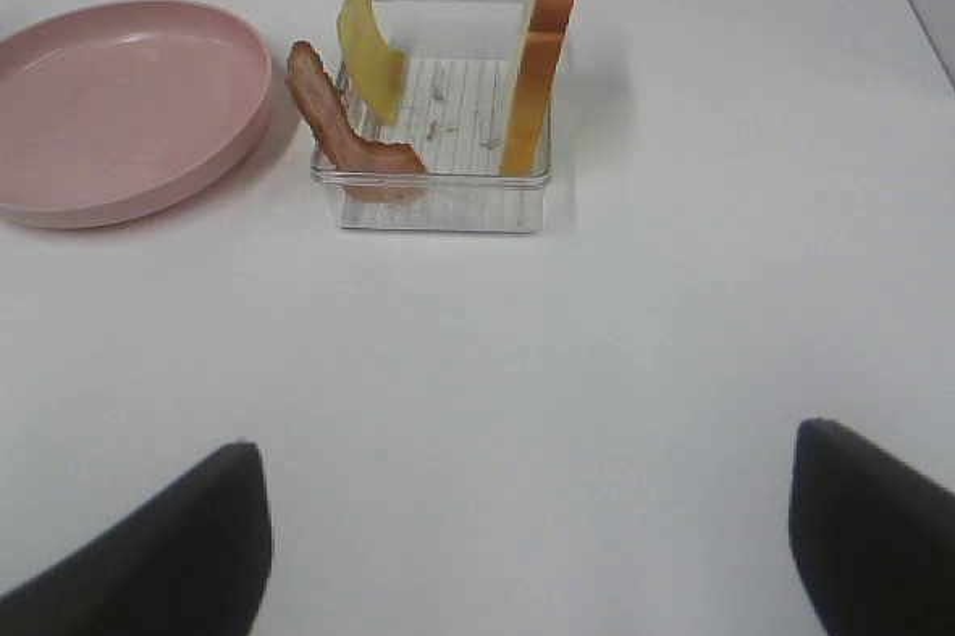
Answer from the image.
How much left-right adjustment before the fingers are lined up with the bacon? 83 mm to the left
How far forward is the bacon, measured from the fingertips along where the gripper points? Approximately 355 mm
